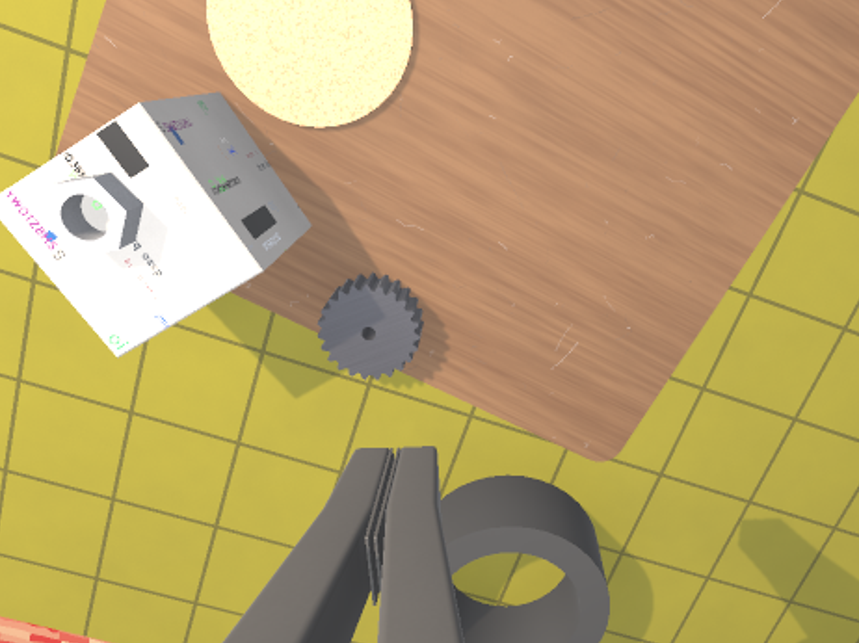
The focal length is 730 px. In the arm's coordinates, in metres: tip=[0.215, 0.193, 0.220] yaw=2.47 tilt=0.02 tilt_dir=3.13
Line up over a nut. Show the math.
Nut: pixel (75, 222)
Where the gripper would land: (450, 243)
Offset right in the image: about -0.127 m
Offset up in the image: about 0.033 m
Image right, in the arm's axes = (cos(yaw), sin(yaw)) = (cos(2.47), sin(2.47)) = (-0.783, 0.622)
Image up, in the arm's axes = (-sin(yaw), cos(yaw)) = (-0.622, -0.783)
Move = offset right * image right + offset up * image up = -0.127 * (-0.783, 0.622) + 0.033 * (-0.622, -0.783) = (0.079, -0.105) m
New position = tip + move = (0.215, 0.193) + (0.079, -0.105) = (0.294, 0.088) m
Distance to move = sqrt(0.079^2 + (-0.105)^2) = 0.131 m
Lined up to begin with (within 0.02 m)? 0.131 >= 0.02, so no
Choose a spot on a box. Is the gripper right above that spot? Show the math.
Box: pixel (183, 223)
Where the gripper would land: (450, 243)
Offset right in the image: about -0.093 m
Offset up in the image: about 0.030 m
Image right, in the arm's axes = (cos(yaw), sin(yaw)) = (cos(2.47), sin(2.47)) = (-0.783, 0.622)
Image up, in the arm's axes = (-sin(yaw), cos(yaw)) = (-0.622, -0.783)
Move = offset right * image right + offset up * image up = -0.093 * (-0.783, 0.622) + 0.030 * (-0.622, -0.783) = (0.054, -0.081) m
New position = tip + move = (0.215, 0.193) + (0.054, -0.081) = (0.269, 0.112) m
Distance to move = sqrt(0.054^2 + (-0.081)^2) = 0.097 m
Lined up (within 0.02 m)? 0.097 >= 0.02, so no
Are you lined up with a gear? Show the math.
Gear: pixel (374, 311)
Where the gripper would land: (450, 243)
Offset right in the image: about -0.036 m
Offset up in the image: about -0.027 m
Image right, in the arm's axes = (cos(yaw), sin(yaw)) = (cos(2.47), sin(2.47)) = (-0.783, 0.622)
Image up, in the arm's axes = (-sin(yaw), cos(yaw)) = (-0.622, -0.783)
Move = offset right * image right + offset up * image up = -0.036 * (-0.783, 0.622) + (-0.027) * (-0.622, -0.783) = (0.045, -0.001) m
New position = tip + move = (0.215, 0.193) + (0.045, -0.001) = (0.260, 0.192) m
Distance to move = sqrt(0.045^2 + (-0.001)^2) = 0.045 m
Lined up (within 0.02 m)? 0.045 >= 0.02, so no
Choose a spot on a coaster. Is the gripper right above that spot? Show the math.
Coaster: pixel (309, 17)
Where the gripper would land: (450, 243)
Offset right in the image: about -0.055 m
Offset up in the image: about 0.103 m
Image right, in the arm's axes = (cos(yaw), sin(yaw)) = (cos(2.47), sin(2.47)) = (-0.783, 0.622)
Image up, in the arm's axes = (-sin(yaw), cos(yaw)) = (-0.622, -0.783)
Move = offset right * image right + offset up * image up = -0.055 * (-0.783, 0.622) + 0.103 * (-0.622, -0.783) = (-0.021, -0.115) m
New position = tip + move = (0.215, 0.193) + (-0.021, -0.115) = (0.194, 0.078) m
Distance to move = sqrt((-0.021)^2 + (-0.115)^2) = 0.117 m
Lined up (within 0.02 m)? 0.117 >= 0.02, so no
